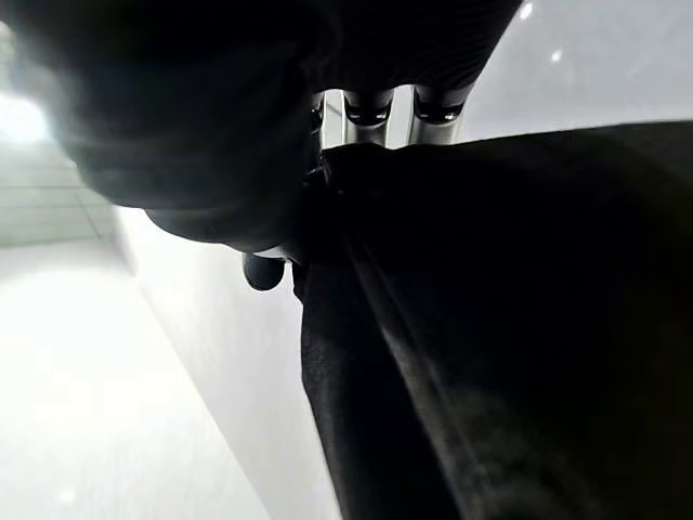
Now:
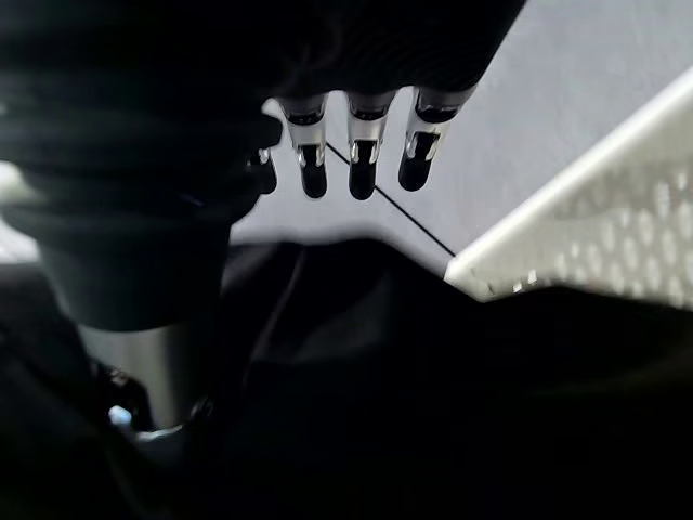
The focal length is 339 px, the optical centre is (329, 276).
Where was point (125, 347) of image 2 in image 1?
moved
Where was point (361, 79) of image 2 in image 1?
on the gripper
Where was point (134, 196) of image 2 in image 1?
on the gripper
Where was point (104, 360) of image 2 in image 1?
on the gripper
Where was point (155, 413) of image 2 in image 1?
on the gripper
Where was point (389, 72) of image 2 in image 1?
on the gripper
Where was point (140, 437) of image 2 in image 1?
on the gripper
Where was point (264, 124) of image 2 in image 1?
on the gripper
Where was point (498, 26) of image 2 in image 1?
on the gripper
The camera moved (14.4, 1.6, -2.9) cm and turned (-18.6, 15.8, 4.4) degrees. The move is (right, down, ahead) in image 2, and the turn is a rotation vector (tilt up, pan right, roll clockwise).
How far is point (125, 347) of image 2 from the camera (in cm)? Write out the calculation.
Match in image 1: it moved, so can't triangulate
Estimated depth ≈ 6.2 cm
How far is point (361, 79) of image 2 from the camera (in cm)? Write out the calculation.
Match in image 1: it moves with the camera, so can't triangulate
Estimated depth ≈ 6.4 cm
